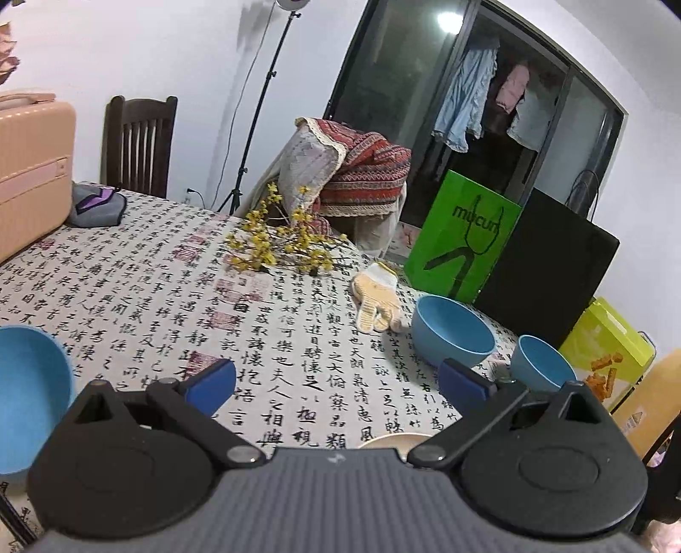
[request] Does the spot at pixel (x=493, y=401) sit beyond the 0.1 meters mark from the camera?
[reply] No.
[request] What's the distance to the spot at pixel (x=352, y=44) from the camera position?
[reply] ~1.608 meters.
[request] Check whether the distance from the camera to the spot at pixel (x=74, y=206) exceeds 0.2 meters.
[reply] Yes.
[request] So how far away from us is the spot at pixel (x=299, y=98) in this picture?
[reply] ~1.667 meters.
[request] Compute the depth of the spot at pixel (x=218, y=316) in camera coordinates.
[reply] ~0.427 meters.
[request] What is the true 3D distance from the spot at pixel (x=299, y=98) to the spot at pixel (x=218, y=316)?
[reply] ~1.696 meters.
